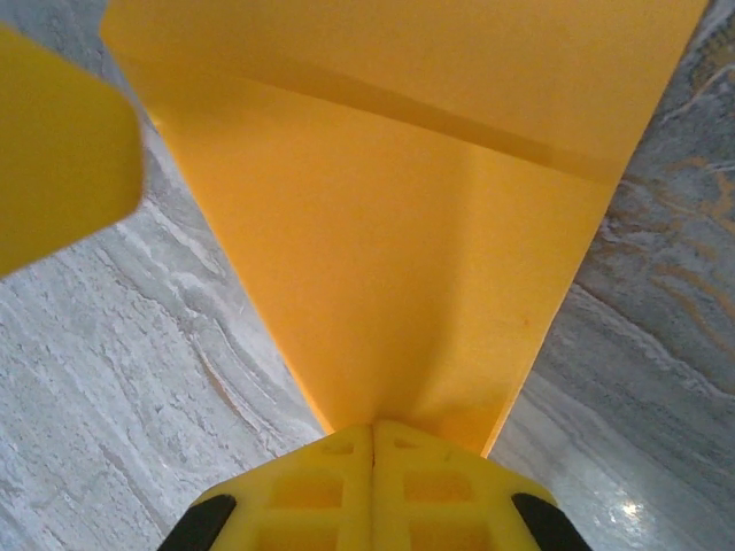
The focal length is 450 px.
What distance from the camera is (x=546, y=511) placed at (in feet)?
0.193

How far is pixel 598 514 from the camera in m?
0.080

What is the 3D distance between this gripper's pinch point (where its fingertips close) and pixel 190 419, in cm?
5.4

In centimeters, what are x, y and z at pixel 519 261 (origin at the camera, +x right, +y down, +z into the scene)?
(2.4, -0.2, 7.2)

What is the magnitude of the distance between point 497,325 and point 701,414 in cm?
3.4

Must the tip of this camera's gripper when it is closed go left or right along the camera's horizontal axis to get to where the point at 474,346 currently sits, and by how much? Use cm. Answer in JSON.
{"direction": "right", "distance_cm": 1.7}

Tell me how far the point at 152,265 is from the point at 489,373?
0.270ft

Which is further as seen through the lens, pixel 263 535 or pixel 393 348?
pixel 393 348

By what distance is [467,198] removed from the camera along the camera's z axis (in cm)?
7.2

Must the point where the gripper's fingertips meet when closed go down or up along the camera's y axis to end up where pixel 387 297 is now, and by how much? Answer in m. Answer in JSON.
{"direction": "up", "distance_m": 0.031}

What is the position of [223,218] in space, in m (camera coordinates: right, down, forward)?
(-0.030, -0.012, 0.094)

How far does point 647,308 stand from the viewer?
0.069 m

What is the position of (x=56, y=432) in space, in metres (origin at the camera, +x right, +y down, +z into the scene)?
(-0.102, 0.051, 0.146)

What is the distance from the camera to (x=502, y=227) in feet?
0.234

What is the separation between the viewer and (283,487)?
7.0cm

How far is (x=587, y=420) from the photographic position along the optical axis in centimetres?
7.7

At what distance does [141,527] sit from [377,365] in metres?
0.110

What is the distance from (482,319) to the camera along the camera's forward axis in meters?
0.077

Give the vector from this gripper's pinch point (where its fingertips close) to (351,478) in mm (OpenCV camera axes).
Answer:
(-4, -4, -25)

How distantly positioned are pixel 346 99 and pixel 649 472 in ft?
0.268

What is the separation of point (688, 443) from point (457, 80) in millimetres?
69

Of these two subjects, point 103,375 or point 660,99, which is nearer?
point 660,99

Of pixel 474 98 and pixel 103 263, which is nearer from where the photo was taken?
pixel 474 98

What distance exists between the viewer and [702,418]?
2.74 inches

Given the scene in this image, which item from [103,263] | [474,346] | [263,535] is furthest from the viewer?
[103,263]

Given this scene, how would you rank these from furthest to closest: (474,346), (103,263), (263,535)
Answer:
1. (103,263)
2. (474,346)
3. (263,535)

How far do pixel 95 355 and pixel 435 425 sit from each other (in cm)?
10.0
